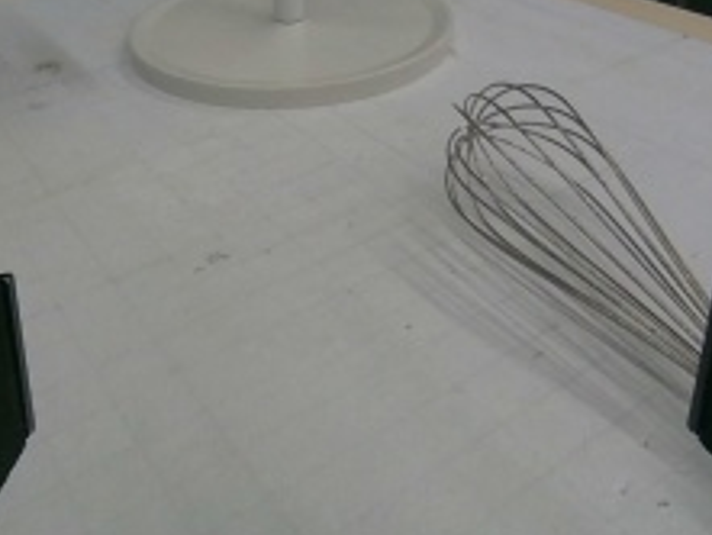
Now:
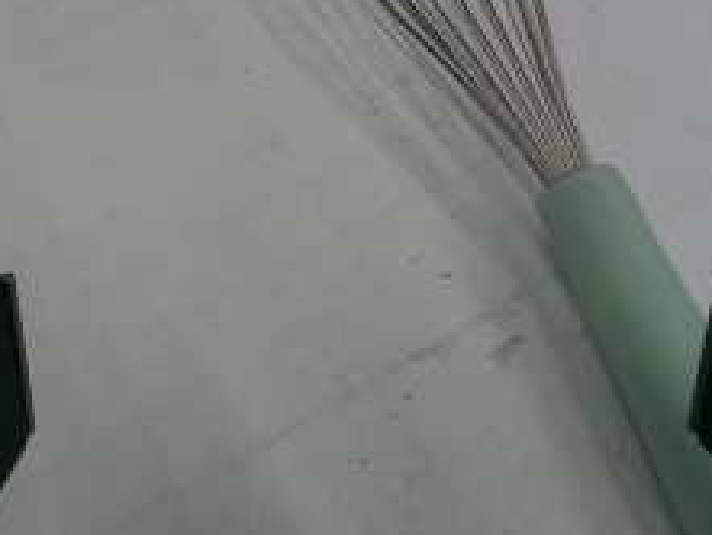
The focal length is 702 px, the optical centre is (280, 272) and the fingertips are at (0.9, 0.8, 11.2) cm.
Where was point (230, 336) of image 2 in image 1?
out of view
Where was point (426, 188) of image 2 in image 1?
[611, 421]
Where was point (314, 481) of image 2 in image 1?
out of view
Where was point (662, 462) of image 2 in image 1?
out of view
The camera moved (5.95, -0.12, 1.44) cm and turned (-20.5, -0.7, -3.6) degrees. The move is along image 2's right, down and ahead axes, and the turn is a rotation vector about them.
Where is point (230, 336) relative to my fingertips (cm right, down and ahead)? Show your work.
In image 1: out of view, so can't triangulate
Depth by eye ~ 17.5 cm
Right of the camera = (x - centre x) * depth / focal length = (230 - 280) * 17.5 / 702 = -1.2 cm
Down from the camera = (y - centre y) * depth / focal length = (336 - 272) * 17.5 / 702 = 1.6 cm
From the fingertips = (right, down, depth) - fingertips = (-1.2, 1.6, 17.5) - (0.9, 0.8, 11.2) = (-2.1, 0.8, 6.3) cm
Between the fingers? no
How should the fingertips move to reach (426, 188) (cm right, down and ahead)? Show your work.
In image 1: (611, 421)
Lens distortion: small
With the camera's turn undone = (611, 421) rotated by (20.5, 0.7, 3.6) degrees = (614, 188)
Shift in x = 614 - 426 = 188 px
Pixels from centre = 614 - 280 = 334 px
Depth = (focal length * move right - pixels from centre * move ahead) / shift = (702 * 5.95 - 334 * 1.44) / 188 = (4176.9 - 480.96) / 188 = 3695.94 / 188 = 19.7 cm
Right of the camera = (x - centre x) * depth / focal length = (426 - 280) * 19.7 / 702 = 4.1 cm
Down from the camera = (y - centre y) * depth / focal length = (188 - 272) * 19.7 / 702 = -2.4 cm
From the fingertips = (right, down, depth) - fingertips = (4.1, -2.4, 19.7) - (0.9, 0.8, 11.2) = (3.2, -3.2, 8.5) cm
Between the fingers? no
